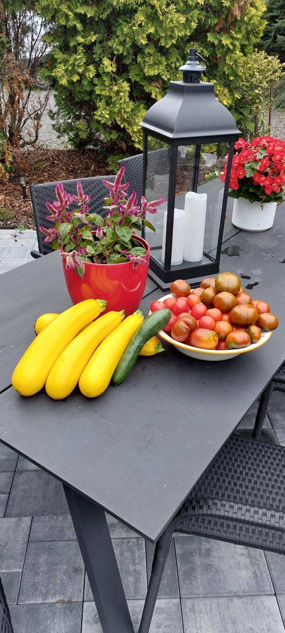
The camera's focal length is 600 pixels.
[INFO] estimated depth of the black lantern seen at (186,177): 1375 mm
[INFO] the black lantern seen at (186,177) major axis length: 522 mm
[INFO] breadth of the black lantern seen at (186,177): 190 mm
